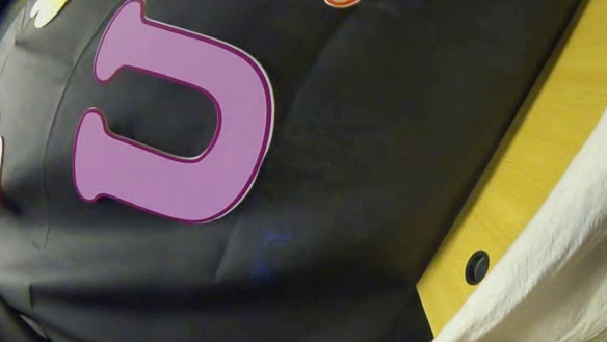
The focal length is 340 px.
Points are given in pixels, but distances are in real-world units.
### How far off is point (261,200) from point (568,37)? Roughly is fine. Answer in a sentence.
The segment joining point (568,37) and point (261,200) has a length of 0.59 metres.

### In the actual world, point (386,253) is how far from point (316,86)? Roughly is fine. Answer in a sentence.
Going straight from point (386,253) to point (316,86) covers 0.33 metres.

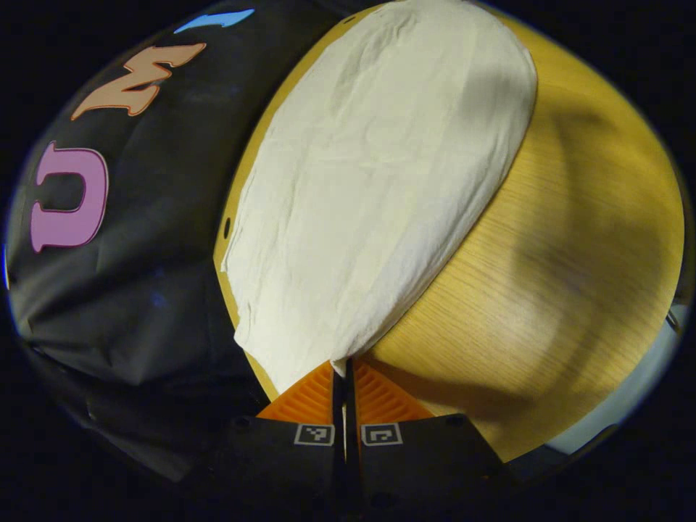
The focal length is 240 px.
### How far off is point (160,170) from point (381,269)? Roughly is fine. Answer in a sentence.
The segment joining point (381,269) and point (160,170) has a length of 0.64 metres.

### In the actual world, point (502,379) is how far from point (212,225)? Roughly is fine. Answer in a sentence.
Going straight from point (502,379) to point (212,225) covers 0.76 metres.

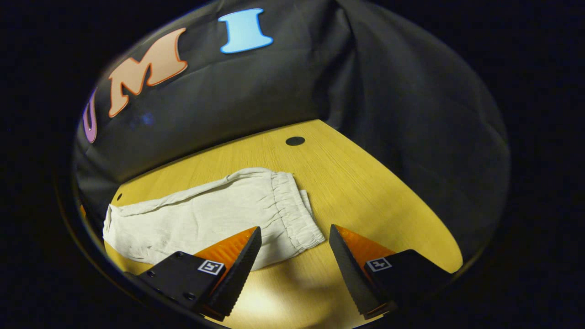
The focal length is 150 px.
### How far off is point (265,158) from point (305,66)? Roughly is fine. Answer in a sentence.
The segment joining point (305,66) and point (265,158) has a length of 0.36 metres.

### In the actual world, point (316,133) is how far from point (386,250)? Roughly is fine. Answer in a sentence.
Going straight from point (316,133) to point (386,250) covers 0.42 metres.

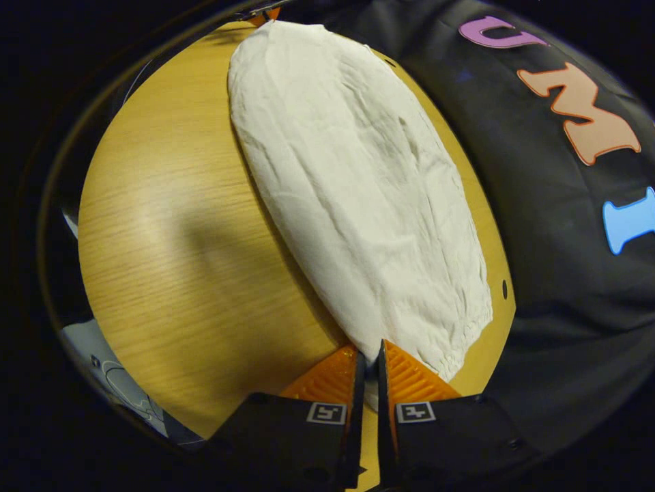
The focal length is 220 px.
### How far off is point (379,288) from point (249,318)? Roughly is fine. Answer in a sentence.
The segment joining point (249,318) and point (379,288) has a length of 0.09 metres.

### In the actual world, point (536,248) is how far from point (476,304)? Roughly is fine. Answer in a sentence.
Going straight from point (536,248) to point (476,304) covers 0.40 metres.

